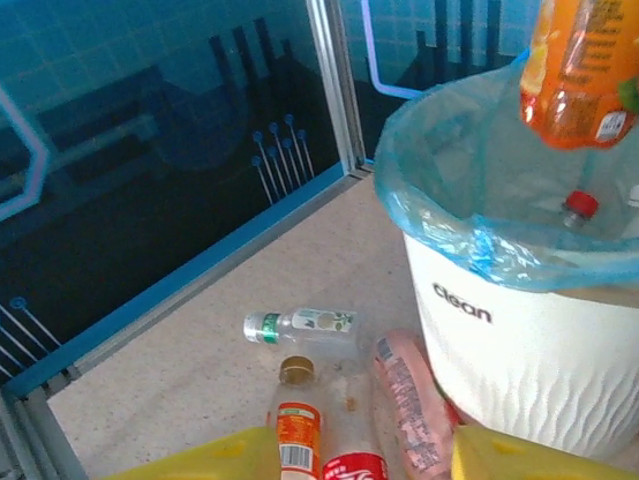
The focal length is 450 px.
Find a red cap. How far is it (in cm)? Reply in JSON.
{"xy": [580, 202], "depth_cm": 44.7}
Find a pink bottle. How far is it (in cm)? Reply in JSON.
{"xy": [427, 420], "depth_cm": 42.2}
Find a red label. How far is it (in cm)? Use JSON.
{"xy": [354, 478], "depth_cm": 39.9}
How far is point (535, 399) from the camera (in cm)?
33.6
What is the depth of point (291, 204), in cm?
90.1
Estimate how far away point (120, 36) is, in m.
0.590
